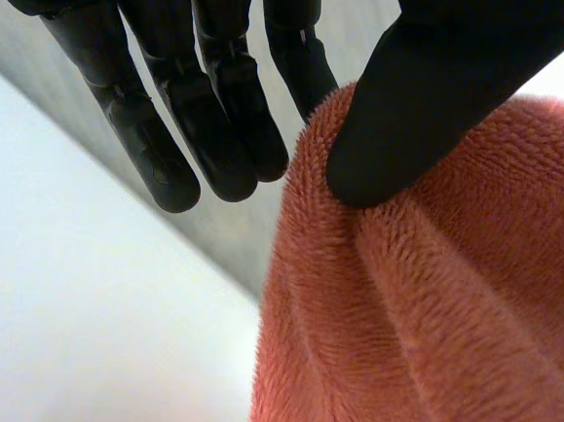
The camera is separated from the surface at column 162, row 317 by 545mm.
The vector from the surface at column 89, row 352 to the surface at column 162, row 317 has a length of 103mm.
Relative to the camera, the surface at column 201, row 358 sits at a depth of 565mm.
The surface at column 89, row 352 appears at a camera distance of 472mm.
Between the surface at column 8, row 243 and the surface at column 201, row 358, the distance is 297mm.
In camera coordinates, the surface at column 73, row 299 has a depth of 477mm.
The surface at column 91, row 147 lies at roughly 502mm from the camera.
